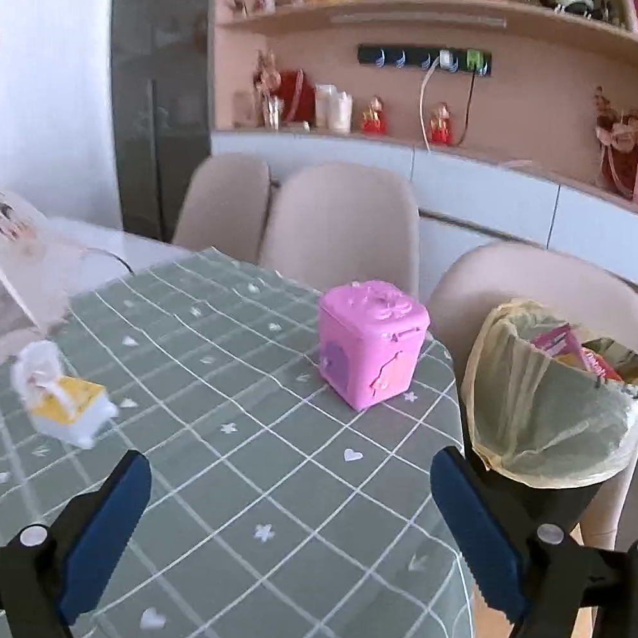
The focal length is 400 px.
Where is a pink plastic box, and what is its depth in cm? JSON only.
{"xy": [373, 330], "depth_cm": 30.1}
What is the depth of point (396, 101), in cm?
114.2
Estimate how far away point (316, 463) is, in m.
0.303
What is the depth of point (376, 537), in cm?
24.6
